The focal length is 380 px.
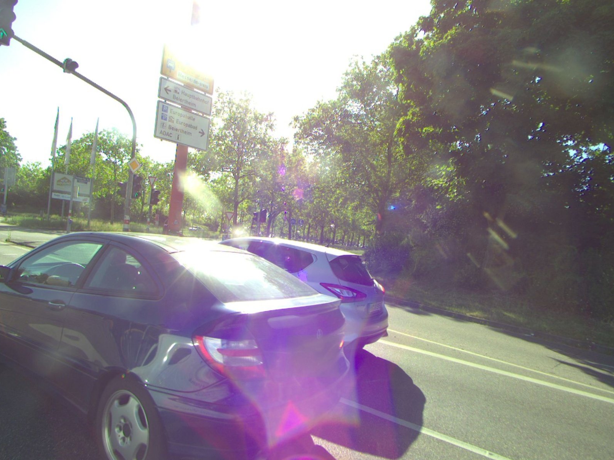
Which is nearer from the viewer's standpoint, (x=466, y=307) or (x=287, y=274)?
(x=287, y=274)

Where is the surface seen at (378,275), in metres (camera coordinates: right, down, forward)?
(0.99, 0.61, 5.29)

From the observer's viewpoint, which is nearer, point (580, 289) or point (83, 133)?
point (580, 289)

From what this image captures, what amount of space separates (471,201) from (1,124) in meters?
65.1

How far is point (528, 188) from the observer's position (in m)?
10.9

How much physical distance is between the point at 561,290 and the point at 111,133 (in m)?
39.8

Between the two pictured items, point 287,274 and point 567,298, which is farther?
point 567,298

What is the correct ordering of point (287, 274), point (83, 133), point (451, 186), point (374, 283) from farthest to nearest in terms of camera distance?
1. point (83, 133)
2. point (451, 186)
3. point (374, 283)
4. point (287, 274)

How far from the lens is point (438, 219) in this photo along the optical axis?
19.2m

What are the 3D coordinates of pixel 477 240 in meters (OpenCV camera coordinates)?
(6.94, 0.42, 15.90)

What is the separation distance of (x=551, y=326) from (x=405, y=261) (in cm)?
678

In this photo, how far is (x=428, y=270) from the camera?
15162 millimetres

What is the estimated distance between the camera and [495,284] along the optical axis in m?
13.6

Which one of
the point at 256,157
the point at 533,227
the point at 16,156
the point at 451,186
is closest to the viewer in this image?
the point at 451,186

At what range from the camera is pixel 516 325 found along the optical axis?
10040 mm

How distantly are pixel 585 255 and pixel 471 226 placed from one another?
4.68 meters

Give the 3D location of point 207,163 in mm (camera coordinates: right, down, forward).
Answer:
(-8780, -5642, 32847)

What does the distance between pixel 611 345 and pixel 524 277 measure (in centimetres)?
391

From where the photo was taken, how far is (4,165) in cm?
5111

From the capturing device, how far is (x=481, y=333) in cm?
896

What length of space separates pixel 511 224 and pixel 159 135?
51.6ft

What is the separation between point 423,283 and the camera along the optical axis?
14.8m

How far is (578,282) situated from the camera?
1228cm
